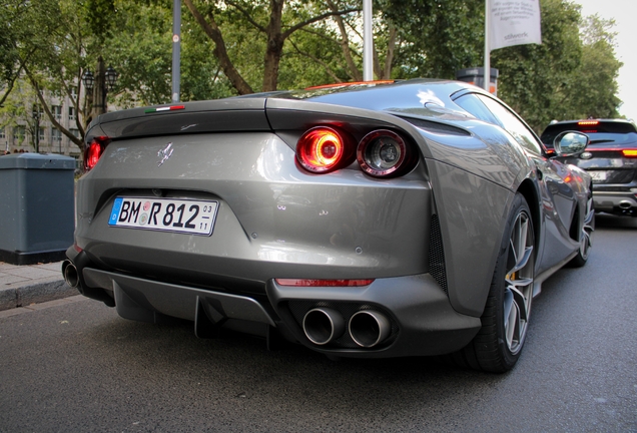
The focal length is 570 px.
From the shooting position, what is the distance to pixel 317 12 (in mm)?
22469

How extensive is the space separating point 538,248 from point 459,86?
102cm

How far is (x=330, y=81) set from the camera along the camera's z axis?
30953 mm

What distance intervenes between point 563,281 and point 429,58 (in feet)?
47.4

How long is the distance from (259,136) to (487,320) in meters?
1.21

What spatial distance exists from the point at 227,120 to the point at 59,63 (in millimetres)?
30306

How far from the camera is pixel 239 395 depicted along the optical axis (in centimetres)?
241

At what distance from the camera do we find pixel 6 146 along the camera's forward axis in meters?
64.4

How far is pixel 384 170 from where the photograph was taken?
2.06 metres

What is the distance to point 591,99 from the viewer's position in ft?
148

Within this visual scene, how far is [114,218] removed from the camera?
254 centimetres

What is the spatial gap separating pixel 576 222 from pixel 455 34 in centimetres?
1278

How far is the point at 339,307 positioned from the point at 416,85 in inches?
55.5

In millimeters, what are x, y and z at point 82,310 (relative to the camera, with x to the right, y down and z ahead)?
(-1647, 654, 3961)

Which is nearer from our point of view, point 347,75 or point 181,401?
point 181,401

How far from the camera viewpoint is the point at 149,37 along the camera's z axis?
1161 inches

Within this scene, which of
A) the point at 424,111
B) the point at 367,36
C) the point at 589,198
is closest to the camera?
the point at 424,111

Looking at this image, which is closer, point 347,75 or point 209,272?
point 209,272

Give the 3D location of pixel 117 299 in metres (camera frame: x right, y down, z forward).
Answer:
(-0.90, 0.37, 2.55)

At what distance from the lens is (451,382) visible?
2.54 metres

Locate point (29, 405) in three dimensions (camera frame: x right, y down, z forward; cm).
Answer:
(-119, 78, 233)

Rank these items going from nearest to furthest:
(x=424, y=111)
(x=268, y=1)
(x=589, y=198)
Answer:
1. (x=424, y=111)
2. (x=589, y=198)
3. (x=268, y=1)

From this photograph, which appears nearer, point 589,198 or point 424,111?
point 424,111
